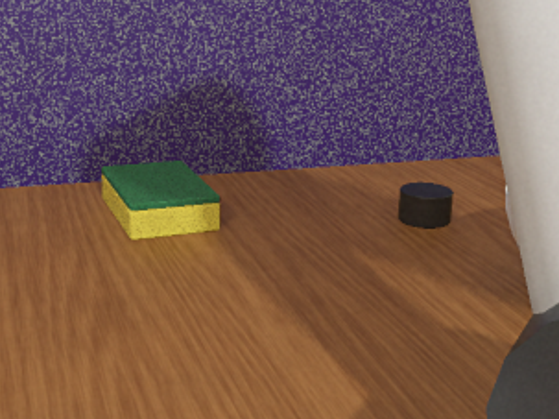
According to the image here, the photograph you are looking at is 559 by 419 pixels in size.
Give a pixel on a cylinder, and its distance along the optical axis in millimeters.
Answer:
[425, 205], 727 millimeters

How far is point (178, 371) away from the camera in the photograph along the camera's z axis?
1.622ft

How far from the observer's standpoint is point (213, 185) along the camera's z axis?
0.838 meters

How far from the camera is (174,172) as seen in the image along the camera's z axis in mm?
767

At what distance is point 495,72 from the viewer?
284 millimetres

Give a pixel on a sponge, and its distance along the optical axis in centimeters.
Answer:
[159,200], 69.2 centimeters
